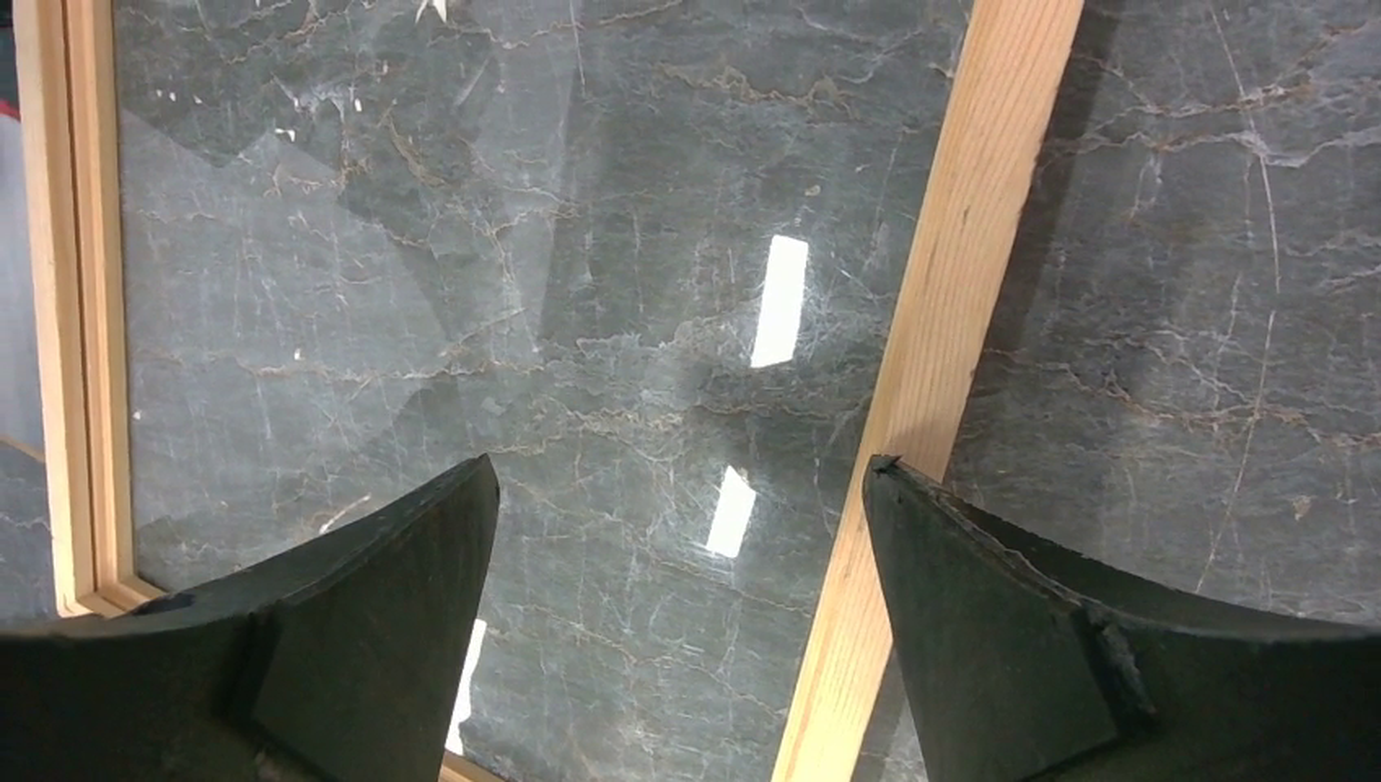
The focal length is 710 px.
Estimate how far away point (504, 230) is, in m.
0.205
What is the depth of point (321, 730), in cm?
7.8
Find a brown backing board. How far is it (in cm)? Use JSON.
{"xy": [1018, 39], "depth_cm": 13.4}
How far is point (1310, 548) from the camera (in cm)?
14.2
